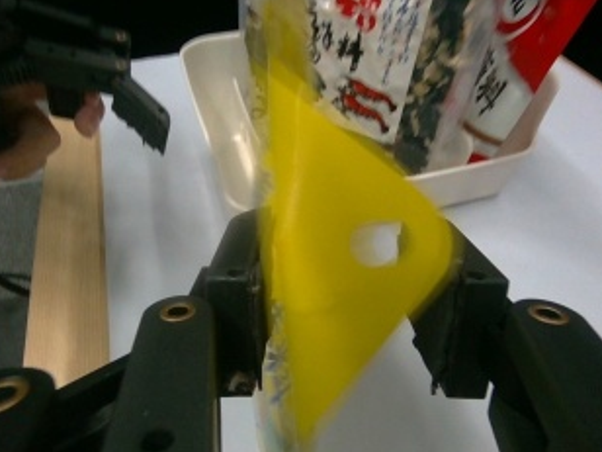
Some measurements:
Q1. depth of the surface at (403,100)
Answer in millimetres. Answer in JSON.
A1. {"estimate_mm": 258}

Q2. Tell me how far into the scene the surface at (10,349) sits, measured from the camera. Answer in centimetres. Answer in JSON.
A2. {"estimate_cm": 28.5}

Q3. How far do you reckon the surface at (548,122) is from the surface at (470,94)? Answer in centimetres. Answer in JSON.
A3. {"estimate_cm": 20.1}

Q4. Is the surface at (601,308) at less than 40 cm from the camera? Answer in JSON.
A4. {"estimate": true}

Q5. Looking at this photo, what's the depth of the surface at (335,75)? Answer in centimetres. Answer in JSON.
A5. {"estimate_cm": 26.9}

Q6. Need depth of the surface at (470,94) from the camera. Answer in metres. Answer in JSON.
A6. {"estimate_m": 0.257}

